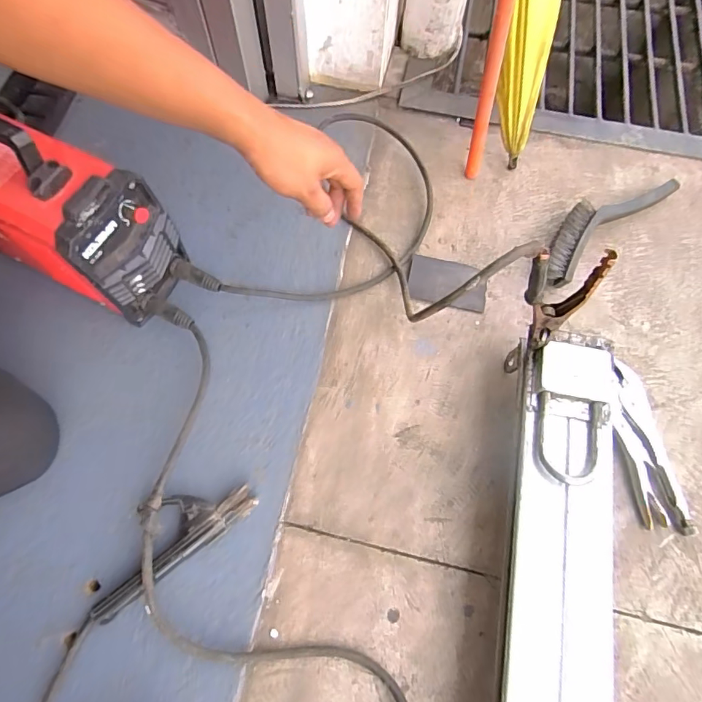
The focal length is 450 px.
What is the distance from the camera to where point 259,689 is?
467mm

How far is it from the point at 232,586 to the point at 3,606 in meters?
0.250

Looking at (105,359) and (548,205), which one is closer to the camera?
(105,359)

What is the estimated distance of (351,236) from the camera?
672 mm

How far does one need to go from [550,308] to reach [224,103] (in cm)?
36.7

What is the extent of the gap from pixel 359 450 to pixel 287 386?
0.127 metres

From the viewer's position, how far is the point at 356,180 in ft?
1.487

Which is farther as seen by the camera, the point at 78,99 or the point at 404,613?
the point at 78,99

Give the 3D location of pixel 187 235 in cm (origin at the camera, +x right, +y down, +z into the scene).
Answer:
(-24.9, -17.6, 68.3)

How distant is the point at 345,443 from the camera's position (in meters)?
0.564

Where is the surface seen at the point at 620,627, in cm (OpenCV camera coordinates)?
(29.5, 30.3, 49.1)

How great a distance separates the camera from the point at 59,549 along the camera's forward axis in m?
0.518

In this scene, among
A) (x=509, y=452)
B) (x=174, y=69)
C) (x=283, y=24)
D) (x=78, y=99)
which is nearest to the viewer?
(x=174, y=69)

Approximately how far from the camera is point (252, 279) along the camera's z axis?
656mm

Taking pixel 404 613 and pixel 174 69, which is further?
pixel 404 613

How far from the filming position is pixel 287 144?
0.389 m

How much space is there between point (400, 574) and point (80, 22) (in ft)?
1.860

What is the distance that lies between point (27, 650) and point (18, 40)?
0.564 metres

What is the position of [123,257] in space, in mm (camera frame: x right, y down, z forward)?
(-263, -108, 518)

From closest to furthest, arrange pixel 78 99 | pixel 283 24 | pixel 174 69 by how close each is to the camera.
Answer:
pixel 174 69
pixel 283 24
pixel 78 99

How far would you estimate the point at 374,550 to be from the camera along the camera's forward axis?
518 millimetres

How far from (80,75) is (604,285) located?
2.135 ft

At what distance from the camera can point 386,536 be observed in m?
0.522
